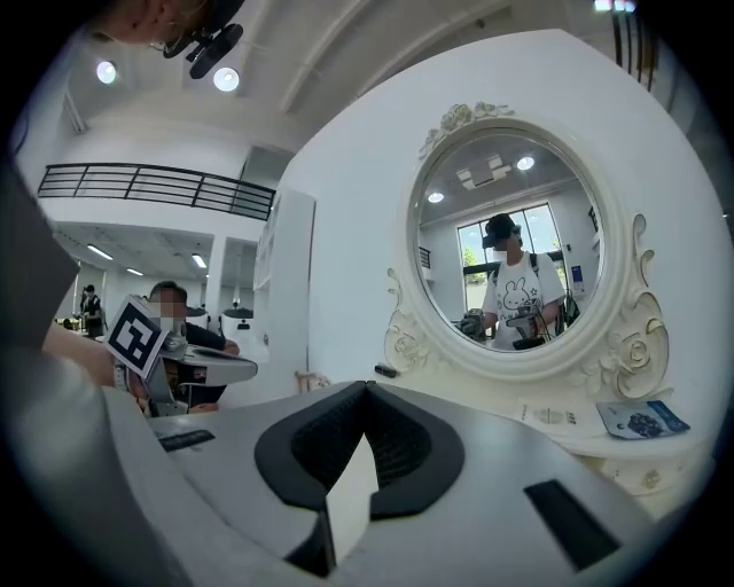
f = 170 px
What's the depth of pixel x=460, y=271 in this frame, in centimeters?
40.1 cm

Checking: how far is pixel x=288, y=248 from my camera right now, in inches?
40.5 in

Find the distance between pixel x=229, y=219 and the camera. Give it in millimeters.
2562 mm

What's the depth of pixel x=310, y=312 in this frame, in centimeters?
103.7 cm

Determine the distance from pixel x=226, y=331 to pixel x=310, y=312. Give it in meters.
1.675 m

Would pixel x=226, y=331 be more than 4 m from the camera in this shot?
no

